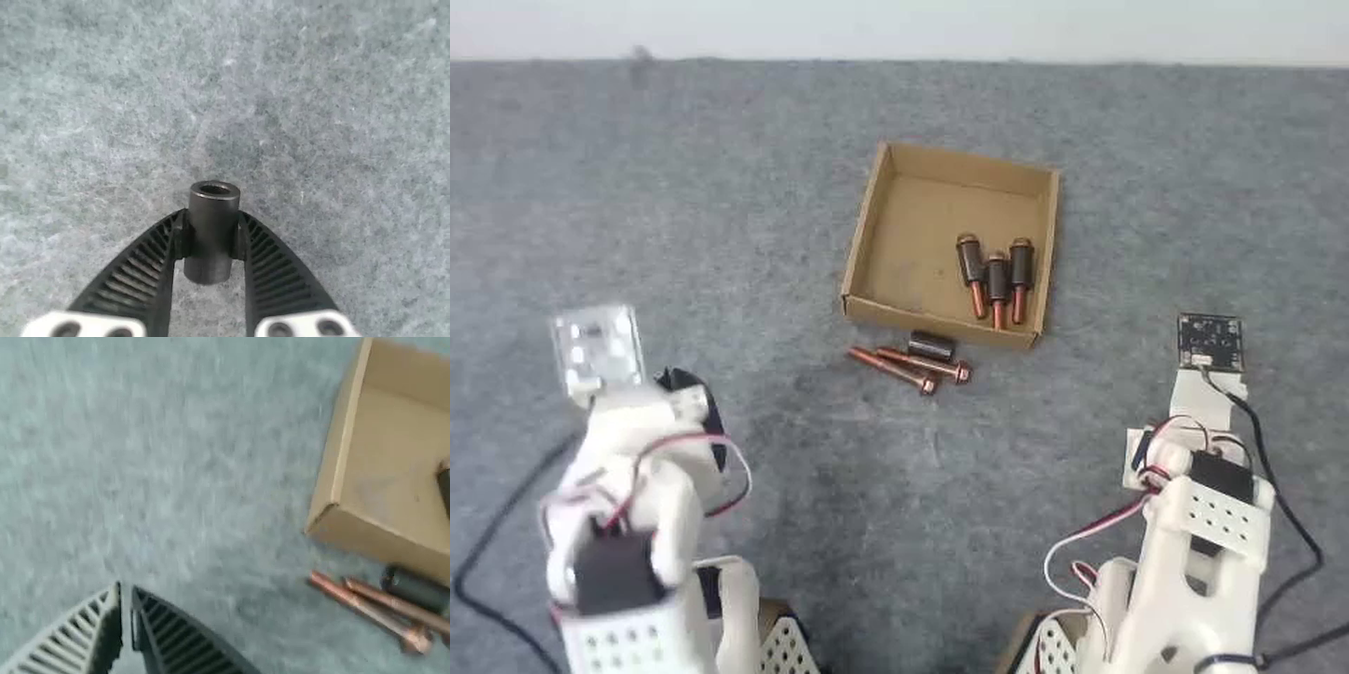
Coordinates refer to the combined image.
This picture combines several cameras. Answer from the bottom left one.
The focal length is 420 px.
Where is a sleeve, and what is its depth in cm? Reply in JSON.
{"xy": [416, 585], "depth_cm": 23.1}
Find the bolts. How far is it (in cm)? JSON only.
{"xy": [380, 616], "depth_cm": 23.0}
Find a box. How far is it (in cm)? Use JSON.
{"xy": [379, 539], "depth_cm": 22.8}
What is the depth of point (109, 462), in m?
0.271
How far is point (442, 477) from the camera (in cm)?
25.9
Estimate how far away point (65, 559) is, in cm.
24.6
